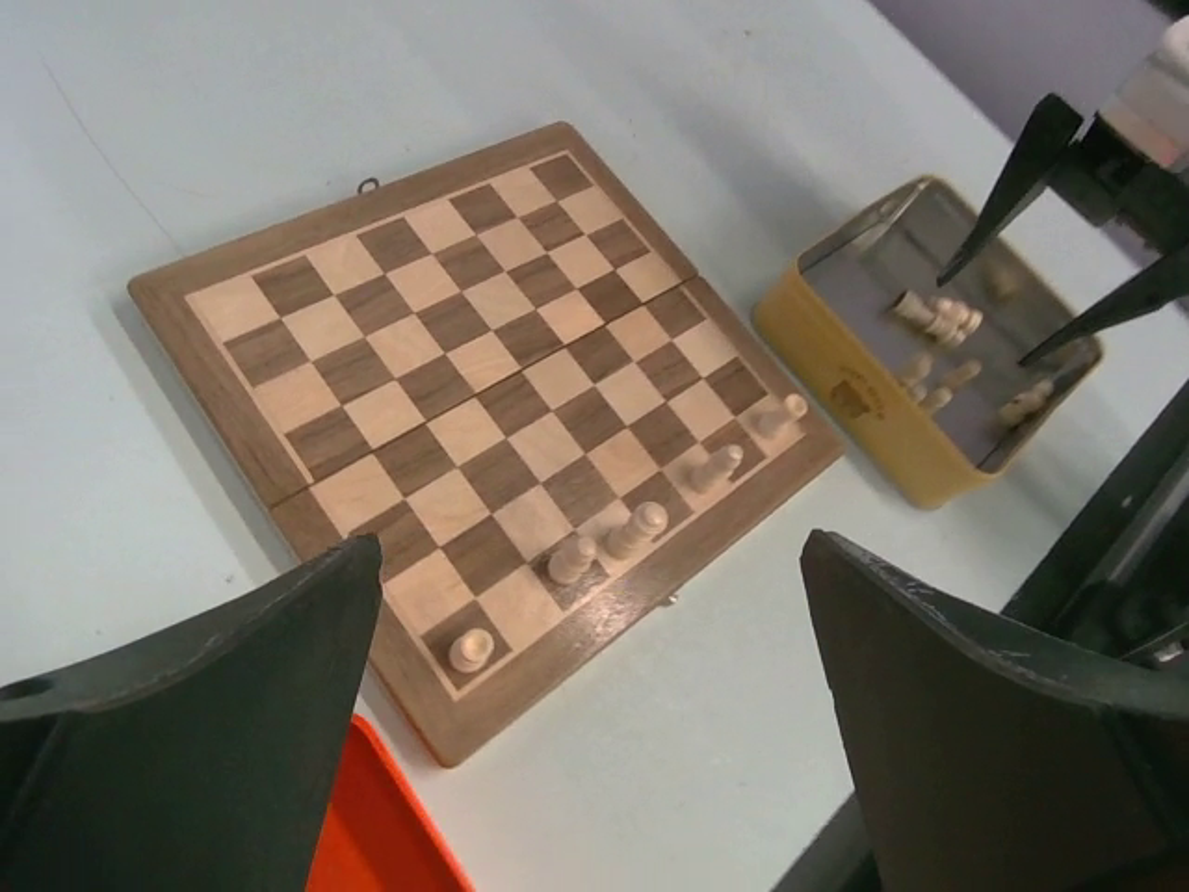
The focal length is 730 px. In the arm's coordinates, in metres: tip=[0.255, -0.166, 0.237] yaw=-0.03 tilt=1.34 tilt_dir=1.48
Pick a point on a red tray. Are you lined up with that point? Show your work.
Red tray: pixel (381, 844)
Where the gripper would land if lowered vertically: (481, 680)
Gap right in the image ≈ -0.036 m
Gap up in the image ≈ -0.066 m
Image right, in the arm's axes = (cos(yaw), sin(yaw)) = (cos(-0.03), sin(-0.03)) = (1.000, -0.030)
Image up, in the arm's axes = (-sin(yaw), cos(yaw)) = (0.030, 1.000)
Move = gap right · image right + gap up · image up = -0.036 · (1.000, -0.030) + (-0.066) · (0.030, 1.000) = (-0.038, -0.065) m
Target = tip + move = (0.255, -0.166) + (-0.038, -0.065) = (0.217, -0.231) m
Distance to move = √((-0.038)² + (-0.065)²) = 0.075 m
Lined up (within 0.02 m)? 0.075 ≥ 0.02, so no
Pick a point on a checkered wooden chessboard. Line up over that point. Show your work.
Checkered wooden chessboard: pixel (472, 361)
Where the gripper would land if lowered vertically: (481, 680)
Gap right in the image ≈ -0.016 m
Gap up in the image ≈ 0.165 m
Image right, in the arm's axes = (cos(yaw), sin(yaw)) = (cos(-0.03), sin(-0.03)) = (1.000, -0.030)
Image up, in the arm's axes = (-sin(yaw), cos(yaw)) = (0.030, 1.000)
Move = gap right · image right + gap up · image up = -0.016 · (1.000, -0.030) + 0.165 · (0.030, 1.000) = (-0.011, 0.165) m
Target = tip + move = (0.255, -0.166) + (-0.011, 0.165) = (0.244, -0.001) m
Distance to move = √((-0.011)² + 0.165²) = 0.165 m
Lined up already (within 0.02 m)? 0.165 ≥ 0.02, so no
